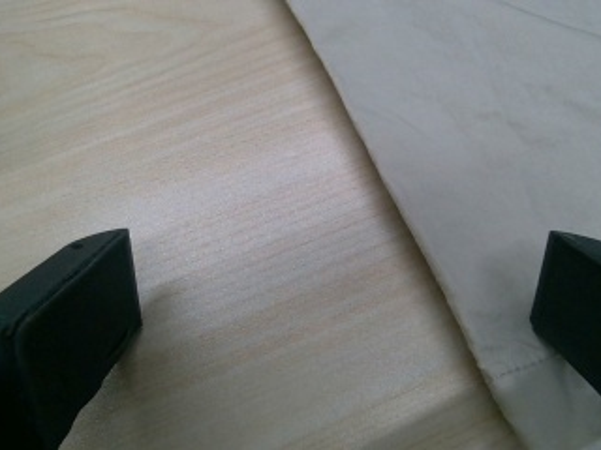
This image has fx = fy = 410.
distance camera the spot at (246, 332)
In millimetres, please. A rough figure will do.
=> 98 millimetres.
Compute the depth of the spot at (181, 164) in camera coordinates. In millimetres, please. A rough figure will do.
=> 119 millimetres.
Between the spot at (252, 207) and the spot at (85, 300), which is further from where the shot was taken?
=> The spot at (252, 207).
